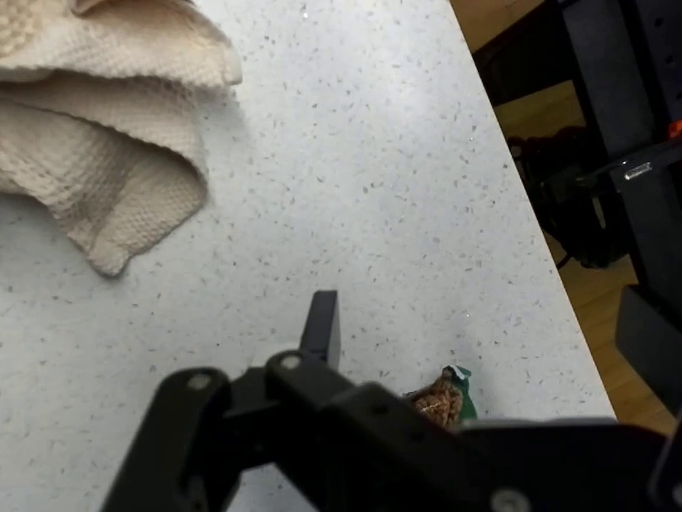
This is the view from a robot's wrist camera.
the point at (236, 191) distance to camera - 26.8 centimeters
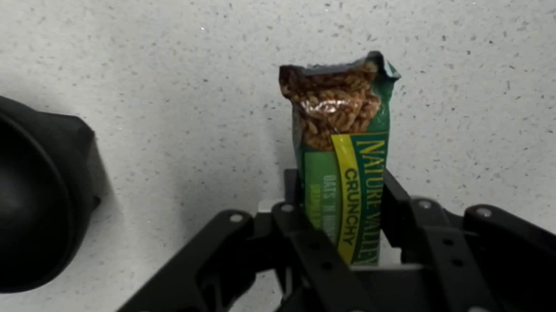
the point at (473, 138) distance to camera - 22.0 centimeters
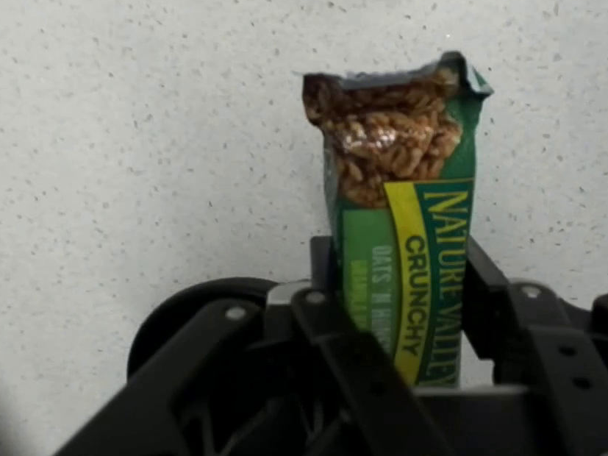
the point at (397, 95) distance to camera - 14.1 centimeters
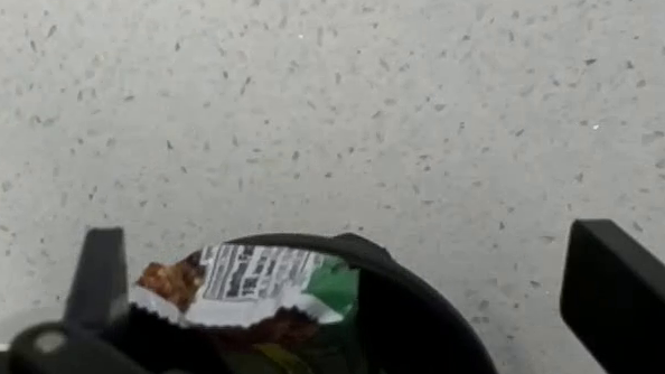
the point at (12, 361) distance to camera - 10.7 centimeters
